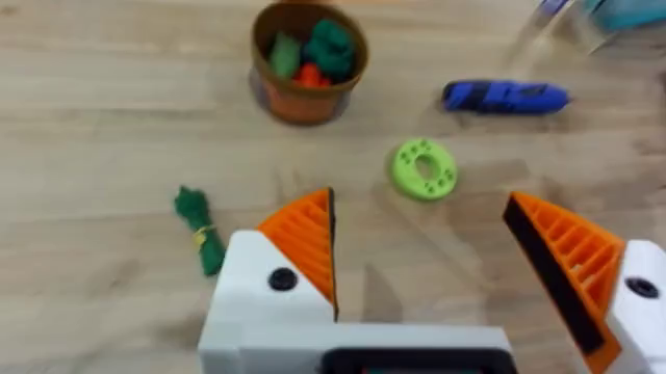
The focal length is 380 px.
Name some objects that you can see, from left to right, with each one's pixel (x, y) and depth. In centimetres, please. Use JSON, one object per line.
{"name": "dark green object", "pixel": [191, 206], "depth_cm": 41.3}
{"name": "dark green object", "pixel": [284, 59], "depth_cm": 45.8}
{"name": "brown pot", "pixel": [289, 101], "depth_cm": 44.7}
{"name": "red object", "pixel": [308, 75], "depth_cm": 46.2}
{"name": "dark green object", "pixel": [330, 47], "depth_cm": 45.0}
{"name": "light green object", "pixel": [443, 177], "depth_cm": 50.4}

